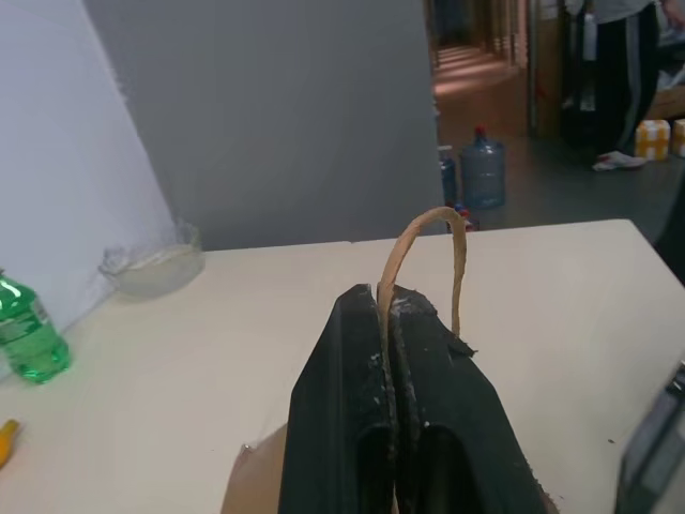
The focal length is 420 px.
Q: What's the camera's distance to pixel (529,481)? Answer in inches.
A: I'd say 2.1in.
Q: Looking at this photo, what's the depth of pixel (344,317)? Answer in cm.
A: 7.7cm.
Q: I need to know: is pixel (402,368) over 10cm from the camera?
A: No.
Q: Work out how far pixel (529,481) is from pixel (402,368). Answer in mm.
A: ~22mm
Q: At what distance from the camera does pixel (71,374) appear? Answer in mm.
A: That's 523mm.
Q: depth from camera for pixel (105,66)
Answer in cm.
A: The camera is 73.0cm from pixel (105,66).
